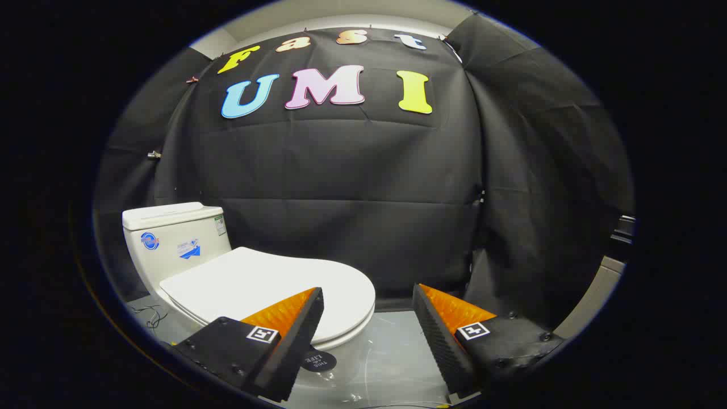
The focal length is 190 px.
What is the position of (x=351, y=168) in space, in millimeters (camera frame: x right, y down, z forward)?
(-65, -198, 714)

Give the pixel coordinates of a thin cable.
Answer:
(157, 316)

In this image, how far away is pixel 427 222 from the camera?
2.524 ft

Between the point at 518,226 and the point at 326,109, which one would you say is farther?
the point at 326,109

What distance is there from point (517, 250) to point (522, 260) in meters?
0.055

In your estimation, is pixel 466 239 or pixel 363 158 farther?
pixel 466 239

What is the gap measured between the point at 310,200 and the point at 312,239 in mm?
179

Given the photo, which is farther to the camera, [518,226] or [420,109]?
[420,109]

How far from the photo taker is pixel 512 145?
1.910 ft

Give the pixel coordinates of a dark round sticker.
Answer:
(319,360)

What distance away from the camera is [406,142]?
724mm

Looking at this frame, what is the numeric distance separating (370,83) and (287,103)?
0.392 metres

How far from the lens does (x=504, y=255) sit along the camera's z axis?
0.638m

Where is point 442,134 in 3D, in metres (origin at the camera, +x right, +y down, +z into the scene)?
(0.338, -0.406, 0.731)

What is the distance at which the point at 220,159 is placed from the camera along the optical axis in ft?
2.069

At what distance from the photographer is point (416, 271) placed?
79.5 cm

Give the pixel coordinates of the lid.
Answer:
(360, 318)

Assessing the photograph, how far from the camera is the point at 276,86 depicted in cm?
62.5

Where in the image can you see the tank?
(170, 239)

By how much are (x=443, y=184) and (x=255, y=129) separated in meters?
0.890

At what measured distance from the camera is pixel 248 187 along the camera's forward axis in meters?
0.667
